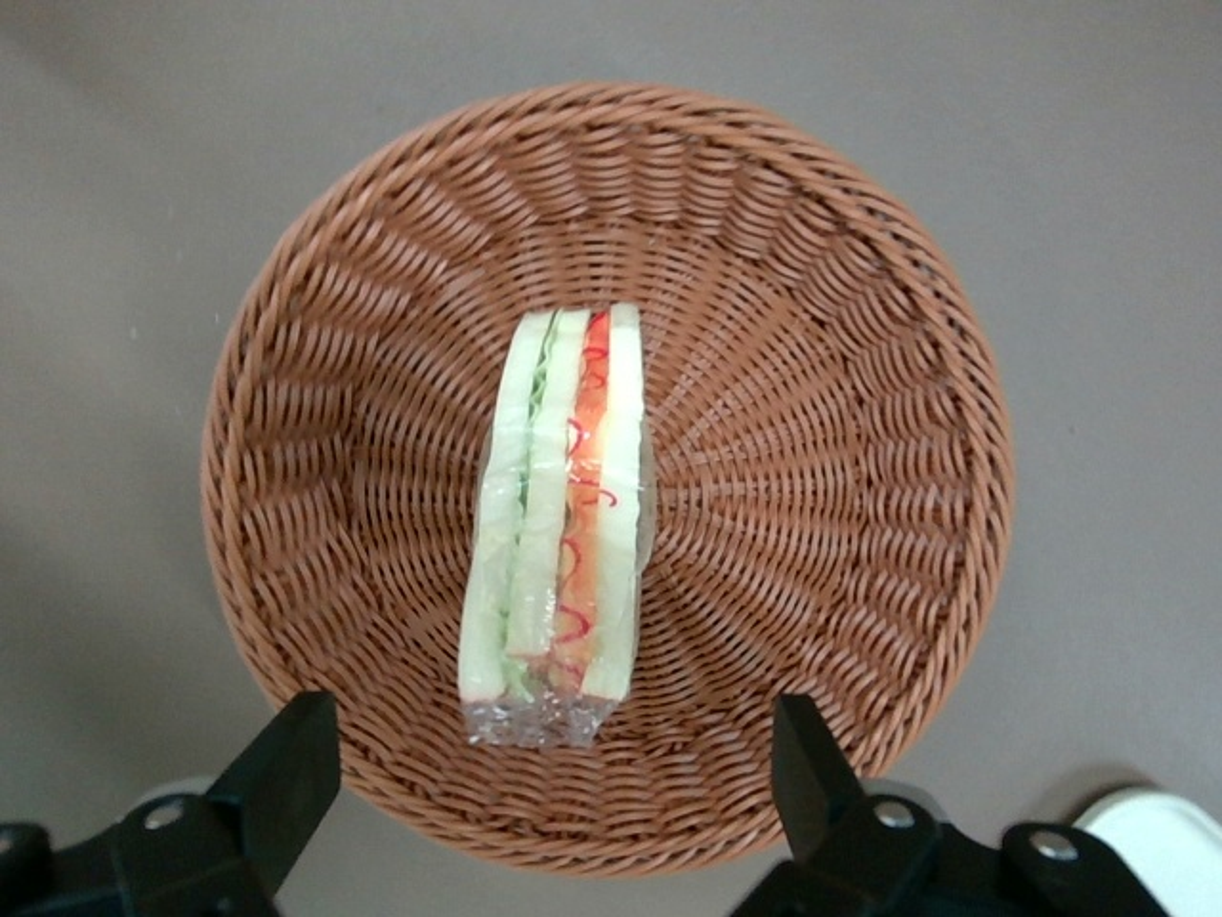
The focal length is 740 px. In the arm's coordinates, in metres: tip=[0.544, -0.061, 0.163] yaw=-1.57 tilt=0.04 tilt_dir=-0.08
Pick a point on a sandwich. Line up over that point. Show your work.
Sandwich: pixel (560, 526)
Spot straight below the gripper: (570, 642)
Gap right in the image: about -0.004 m
Gap up in the image: about 0.028 m
Image right, in the arm's axes = (cos(yaw), sin(yaw)) = (cos(-1.57), sin(-1.57)) = (0.001, -1.000)
Image up, in the arm's axes = (-sin(yaw), cos(yaw)) = (1.000, 0.001)
Move = gap right * image right + gap up * image up = -0.004 * (0.001, -1.000) + 0.028 * (1.000, 0.001) = (0.028, 0.004) m
Goal = tip + move = (0.544, -0.061) + (0.028, 0.004) = (0.572, -0.057) m
Length of the move = sqrt(0.028^2 + 0.004^2) = 0.028 m
Lined up before the move (within 0.02 m)? 0.028 >= 0.02, so no
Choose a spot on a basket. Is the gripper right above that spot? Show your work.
Basket: pixel (820, 383)
Spot straight below the gripper: (570, 642)
Gap right in the image: about 0.097 m
Gap up in the image: about 0.069 m
Image right, in the arm's axes = (cos(yaw), sin(yaw)) = (cos(-1.57), sin(-1.57)) = (0.001, -1.000)
Image up, in the arm's axes = (-sin(yaw), cos(yaw)) = (1.000, 0.001)
Move = gap right * image right + gap up * image up = 0.097 * (0.001, -1.000) + 0.069 * (1.000, 0.001) = (0.069, -0.097) m
Goal = tip + move = (0.544, -0.061) + (0.069, -0.097) = (0.613, -0.158) m
Length of the move = sqrt(0.069^2 + (-0.097)^2) = 0.119 m
Lined up (within 0.02 m)? 0.119 >= 0.02, so no
